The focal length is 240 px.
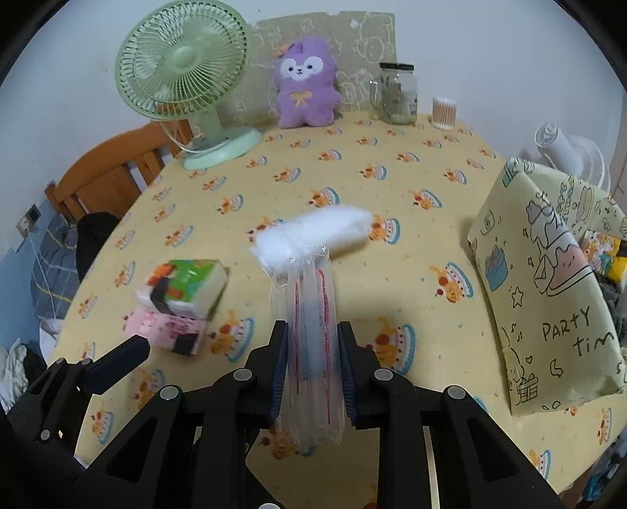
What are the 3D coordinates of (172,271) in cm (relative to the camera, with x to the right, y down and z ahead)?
(-12.0, 0.3, 18.4)

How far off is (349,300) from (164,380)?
163 millimetres

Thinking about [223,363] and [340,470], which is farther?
[223,363]

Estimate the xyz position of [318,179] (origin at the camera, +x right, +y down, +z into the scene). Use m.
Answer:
(0.009, -0.114, 0.298)

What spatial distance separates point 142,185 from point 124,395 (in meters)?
0.791

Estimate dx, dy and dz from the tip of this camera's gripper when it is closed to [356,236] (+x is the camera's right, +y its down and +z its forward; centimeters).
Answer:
(3.2, -6.1, 5.0)

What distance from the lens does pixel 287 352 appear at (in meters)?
0.108

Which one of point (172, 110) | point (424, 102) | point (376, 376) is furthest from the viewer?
point (424, 102)

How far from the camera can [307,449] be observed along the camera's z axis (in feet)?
0.379

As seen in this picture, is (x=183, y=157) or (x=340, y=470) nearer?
(x=340, y=470)

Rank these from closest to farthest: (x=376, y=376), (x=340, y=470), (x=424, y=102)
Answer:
1. (x=376, y=376)
2. (x=340, y=470)
3. (x=424, y=102)

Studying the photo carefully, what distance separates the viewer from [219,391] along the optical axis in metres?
0.067

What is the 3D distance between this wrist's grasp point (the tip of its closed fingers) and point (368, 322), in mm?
55

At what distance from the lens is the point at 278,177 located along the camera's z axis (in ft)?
1.037

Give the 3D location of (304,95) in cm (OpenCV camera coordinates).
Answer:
(-1.4, -34.7, 39.6)

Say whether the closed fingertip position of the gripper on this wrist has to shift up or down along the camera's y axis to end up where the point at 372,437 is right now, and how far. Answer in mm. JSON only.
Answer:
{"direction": "down", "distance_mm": 65}

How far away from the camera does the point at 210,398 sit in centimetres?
6.3

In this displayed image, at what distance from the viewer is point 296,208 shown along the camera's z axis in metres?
0.262

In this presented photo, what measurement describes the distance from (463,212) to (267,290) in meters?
0.224

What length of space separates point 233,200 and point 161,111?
204 mm

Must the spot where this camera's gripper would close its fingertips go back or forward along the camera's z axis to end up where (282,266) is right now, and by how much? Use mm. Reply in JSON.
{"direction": "forward", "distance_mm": 24}

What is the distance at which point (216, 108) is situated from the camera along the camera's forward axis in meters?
0.503

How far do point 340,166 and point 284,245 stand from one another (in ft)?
0.683

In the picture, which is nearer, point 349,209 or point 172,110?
point 349,209

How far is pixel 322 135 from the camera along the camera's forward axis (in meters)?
0.405

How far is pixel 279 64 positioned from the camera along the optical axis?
0.380m

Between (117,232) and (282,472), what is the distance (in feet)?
1.340
